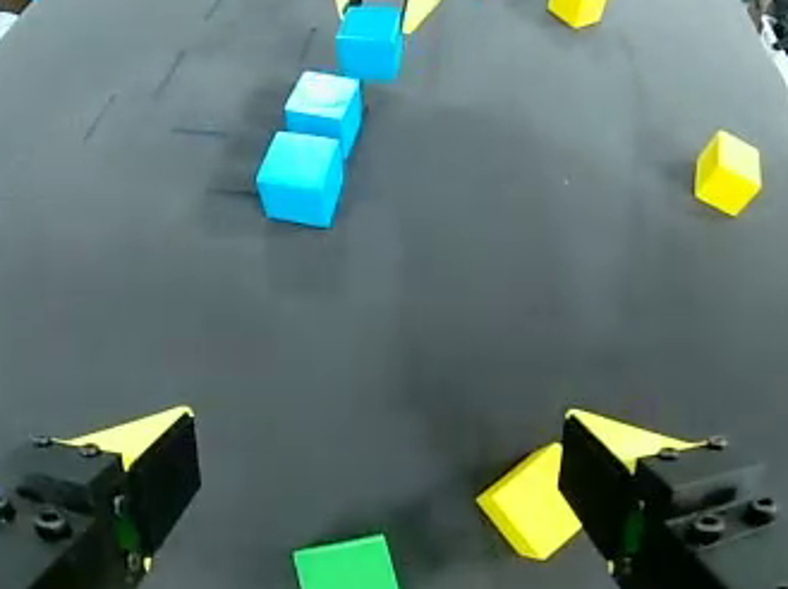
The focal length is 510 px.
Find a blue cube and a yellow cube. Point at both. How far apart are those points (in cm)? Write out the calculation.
Blue cube: at (298, 173), depth ≈ 21.4 cm
Yellow cube: at (729, 180), depth ≈ 22.3 cm
Gap in the image plane ≈ 22.4 cm
Depth gap = 22.3 - 21.4 = 0.9 cm
Straight-line distance = sqrt(gap in the image plane^2 + depth gap^2) = sqrt(22.4^2 + 0.9^2) = 22.4 cm
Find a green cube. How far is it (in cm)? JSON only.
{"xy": [346, 580], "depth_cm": 13.2}
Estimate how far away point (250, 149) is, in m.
0.26
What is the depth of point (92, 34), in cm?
32.6
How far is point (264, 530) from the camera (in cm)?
16.4
